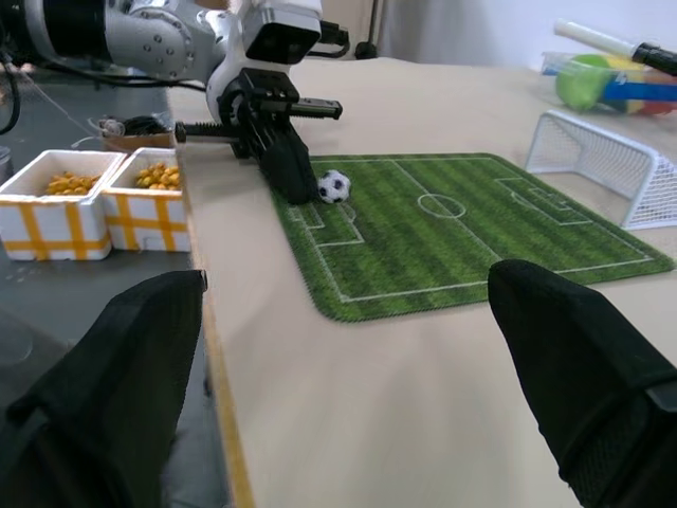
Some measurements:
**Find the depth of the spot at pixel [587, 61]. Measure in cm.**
Maybe 59.9 cm.

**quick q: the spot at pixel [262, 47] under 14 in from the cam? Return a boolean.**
True

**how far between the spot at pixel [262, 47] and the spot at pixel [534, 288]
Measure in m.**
Somewhere around 0.249 m.

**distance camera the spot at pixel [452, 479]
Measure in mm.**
130 mm or so.

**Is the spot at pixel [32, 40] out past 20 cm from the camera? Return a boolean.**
True

